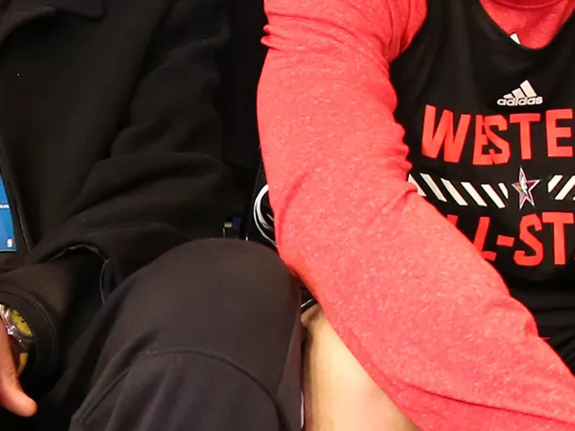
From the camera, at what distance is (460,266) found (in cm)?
123

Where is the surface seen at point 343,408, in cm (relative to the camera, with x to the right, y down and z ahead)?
(5, 17, 125)

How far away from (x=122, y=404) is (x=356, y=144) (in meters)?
0.33

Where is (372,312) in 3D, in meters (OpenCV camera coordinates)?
(0.08, 0.09, 1.23)

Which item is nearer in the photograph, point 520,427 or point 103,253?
point 520,427

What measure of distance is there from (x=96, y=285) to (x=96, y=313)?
4 centimetres

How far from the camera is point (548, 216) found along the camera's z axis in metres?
1.51

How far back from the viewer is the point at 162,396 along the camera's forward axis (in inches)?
46.1

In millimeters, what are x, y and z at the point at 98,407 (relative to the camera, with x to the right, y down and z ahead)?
(-166, 169, 1224)

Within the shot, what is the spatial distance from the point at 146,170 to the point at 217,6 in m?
0.29

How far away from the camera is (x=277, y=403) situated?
118 centimetres

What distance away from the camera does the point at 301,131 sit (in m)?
1.33

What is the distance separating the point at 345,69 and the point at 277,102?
0.08m

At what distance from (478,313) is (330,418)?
0.55ft

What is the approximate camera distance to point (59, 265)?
1.54 metres

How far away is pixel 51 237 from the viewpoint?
158cm

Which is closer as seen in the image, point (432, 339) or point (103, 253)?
point (432, 339)

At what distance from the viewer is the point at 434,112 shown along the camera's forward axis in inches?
59.0

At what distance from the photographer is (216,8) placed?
179 cm

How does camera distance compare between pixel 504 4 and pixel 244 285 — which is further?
pixel 504 4

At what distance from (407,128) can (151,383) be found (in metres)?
0.47
